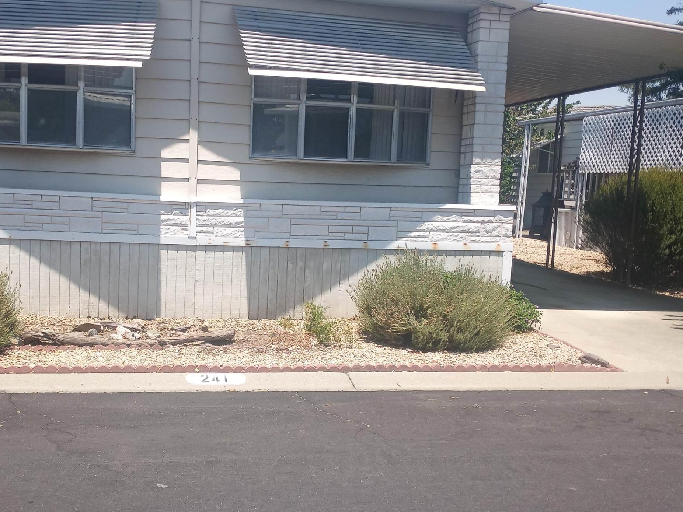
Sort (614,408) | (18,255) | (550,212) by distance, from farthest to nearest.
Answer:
(550,212) → (18,255) → (614,408)

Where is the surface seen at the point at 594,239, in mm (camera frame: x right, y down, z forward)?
(4784, -313, 16571)

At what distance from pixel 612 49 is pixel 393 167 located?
3.87 meters

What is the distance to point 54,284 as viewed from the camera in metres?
9.58

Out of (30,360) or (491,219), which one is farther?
(491,219)

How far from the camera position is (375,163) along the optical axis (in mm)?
10579

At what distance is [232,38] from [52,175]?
2687 mm

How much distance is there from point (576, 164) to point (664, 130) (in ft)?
14.0

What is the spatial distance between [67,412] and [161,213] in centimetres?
368

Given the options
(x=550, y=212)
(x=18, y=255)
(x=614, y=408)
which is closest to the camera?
(x=614, y=408)

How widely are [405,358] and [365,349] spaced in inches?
18.6

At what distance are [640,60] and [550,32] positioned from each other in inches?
86.9

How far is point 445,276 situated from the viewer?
9.60m

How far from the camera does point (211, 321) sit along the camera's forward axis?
991 centimetres

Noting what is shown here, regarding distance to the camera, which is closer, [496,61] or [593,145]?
[496,61]

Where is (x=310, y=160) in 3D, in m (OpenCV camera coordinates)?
(-0.38, -1.16, 10.27)

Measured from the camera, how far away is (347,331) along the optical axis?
953cm

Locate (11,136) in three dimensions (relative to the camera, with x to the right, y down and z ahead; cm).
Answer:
(-384, -140, 958)

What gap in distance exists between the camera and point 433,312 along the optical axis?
354 inches

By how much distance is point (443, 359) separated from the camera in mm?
8815

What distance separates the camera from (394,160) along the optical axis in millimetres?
10717

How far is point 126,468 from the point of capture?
5359 mm

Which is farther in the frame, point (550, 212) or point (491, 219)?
point (550, 212)
